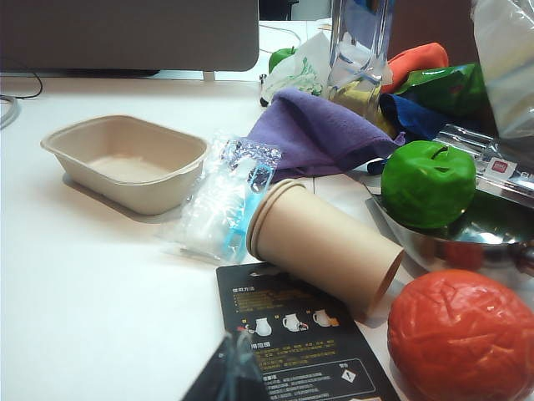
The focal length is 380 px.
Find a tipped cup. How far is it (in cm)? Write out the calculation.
Pixel: (330, 246)
Endpoints: (310, 283), (351, 217)
Size in pixels = √((351 - 310)² + (283 - 217)²) = 78 px
Physical size ≈ 5.7 cm
Depth = focal length · physical size / size in pixels = 380 · 5.7 / 78 = 27.8 cm
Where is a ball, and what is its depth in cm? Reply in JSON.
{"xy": [462, 333], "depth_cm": 18.5}
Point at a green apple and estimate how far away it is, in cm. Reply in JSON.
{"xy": [426, 181], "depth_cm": 32.0}
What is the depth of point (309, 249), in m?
0.264
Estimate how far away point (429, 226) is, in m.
0.341
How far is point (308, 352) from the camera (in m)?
0.242
